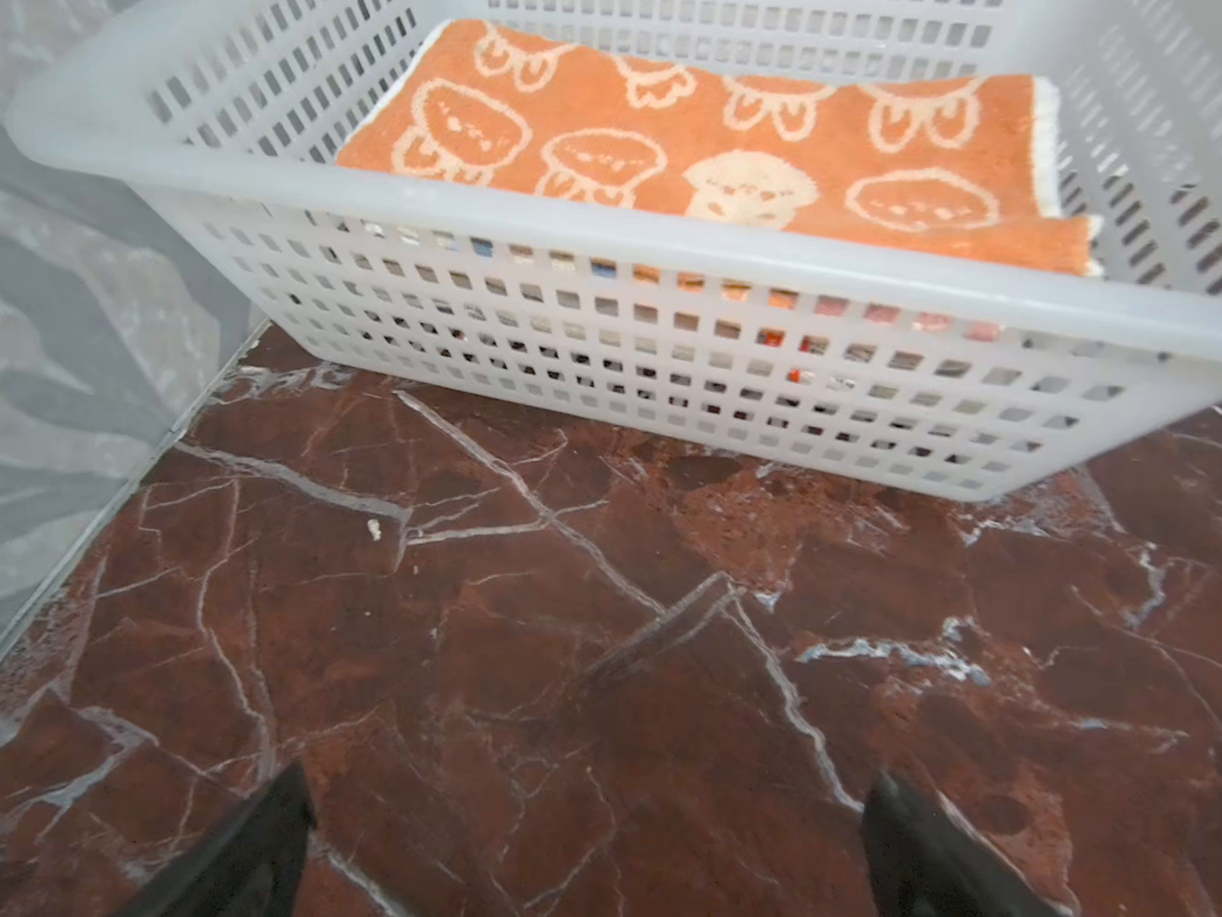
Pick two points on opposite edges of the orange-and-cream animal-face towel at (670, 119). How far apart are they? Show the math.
Physical size ≈ 25.0 cm
Opposite edges: (402, 80), (1056, 176)
Size in pixels = √((1056 − 402)² + (176 − 80)²) = 661 px
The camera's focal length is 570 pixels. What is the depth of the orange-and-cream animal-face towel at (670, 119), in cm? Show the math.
Distance = focal length × physical size ÷ size in pixels = 570 × 25.0 ÷ 661 = 21.6 cm
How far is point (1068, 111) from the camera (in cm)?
22.8
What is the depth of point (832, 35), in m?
0.278
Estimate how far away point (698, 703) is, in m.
0.169
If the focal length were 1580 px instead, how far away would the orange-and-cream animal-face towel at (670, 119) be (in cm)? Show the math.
Distance = focal length × physical size ÷ size in pixels = 1580 × 25.0 ÷ 661 = 59.8 cm
